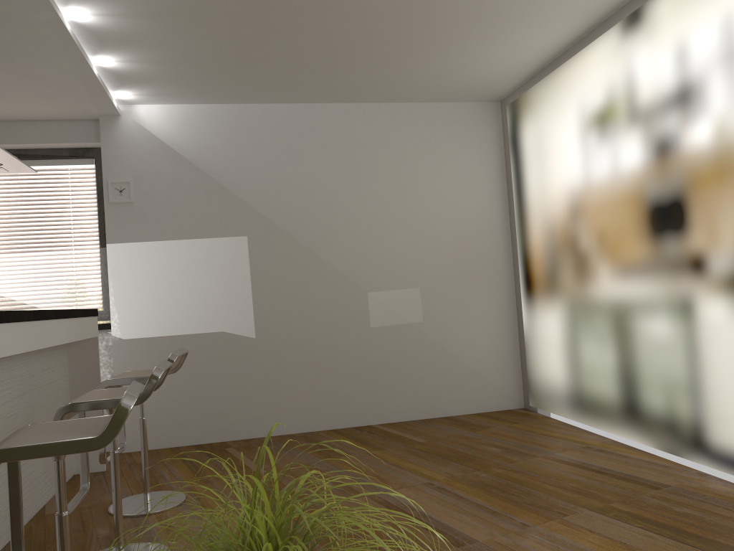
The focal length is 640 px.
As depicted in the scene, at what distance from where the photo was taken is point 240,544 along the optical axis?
854 millimetres

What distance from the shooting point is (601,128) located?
13.7 feet

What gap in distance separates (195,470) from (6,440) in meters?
2.54

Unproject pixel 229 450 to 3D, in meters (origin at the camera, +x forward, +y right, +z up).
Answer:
(4.79, -1.03, -1.32)

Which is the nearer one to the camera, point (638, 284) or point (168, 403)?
point (638, 284)

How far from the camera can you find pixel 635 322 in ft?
13.0

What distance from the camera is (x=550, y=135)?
15.9 ft

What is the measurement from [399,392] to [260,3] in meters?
3.26

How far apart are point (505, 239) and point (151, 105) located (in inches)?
126

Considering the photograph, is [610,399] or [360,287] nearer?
[610,399]

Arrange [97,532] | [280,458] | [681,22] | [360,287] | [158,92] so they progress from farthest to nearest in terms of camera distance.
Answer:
[360,287] → [158,92] → [280,458] → [681,22] → [97,532]

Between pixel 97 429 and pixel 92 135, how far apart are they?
3852mm

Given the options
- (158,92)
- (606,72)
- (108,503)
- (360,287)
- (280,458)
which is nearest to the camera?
(108,503)

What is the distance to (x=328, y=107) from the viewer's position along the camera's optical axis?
543cm

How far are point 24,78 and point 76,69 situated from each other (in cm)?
40

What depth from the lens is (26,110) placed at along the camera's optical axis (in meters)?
4.81

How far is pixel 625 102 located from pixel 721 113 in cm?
82

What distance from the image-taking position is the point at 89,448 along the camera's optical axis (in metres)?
1.80

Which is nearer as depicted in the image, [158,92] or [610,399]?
[610,399]

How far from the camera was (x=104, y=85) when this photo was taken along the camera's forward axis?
4.47 metres

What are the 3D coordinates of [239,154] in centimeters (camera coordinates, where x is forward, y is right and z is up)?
(526, -106, 100)

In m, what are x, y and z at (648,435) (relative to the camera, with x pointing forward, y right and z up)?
(3.90, 1.73, -0.98)

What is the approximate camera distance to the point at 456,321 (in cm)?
556
